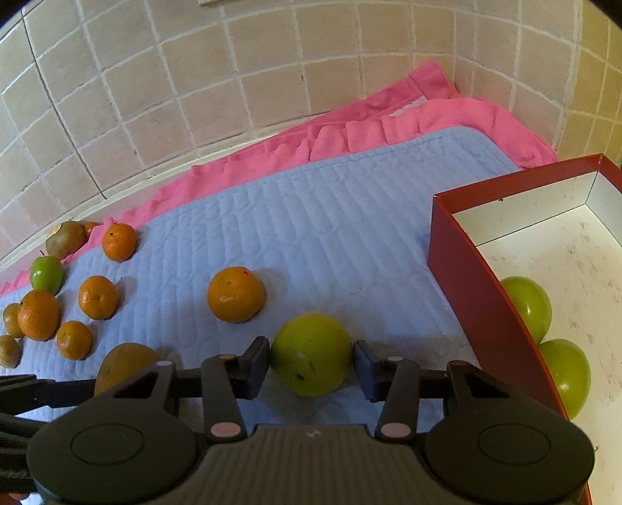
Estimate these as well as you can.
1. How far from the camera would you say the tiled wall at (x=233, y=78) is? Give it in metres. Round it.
About 0.27 metres
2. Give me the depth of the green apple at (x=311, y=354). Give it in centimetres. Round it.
About 13 centimetres
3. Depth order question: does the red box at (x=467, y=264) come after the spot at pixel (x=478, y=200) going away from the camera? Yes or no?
No
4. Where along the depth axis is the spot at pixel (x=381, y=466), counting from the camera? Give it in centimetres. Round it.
About 5 centimetres
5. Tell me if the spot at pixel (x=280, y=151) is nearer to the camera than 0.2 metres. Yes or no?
No
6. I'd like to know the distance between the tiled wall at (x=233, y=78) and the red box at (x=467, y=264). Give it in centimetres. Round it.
About 31 centimetres
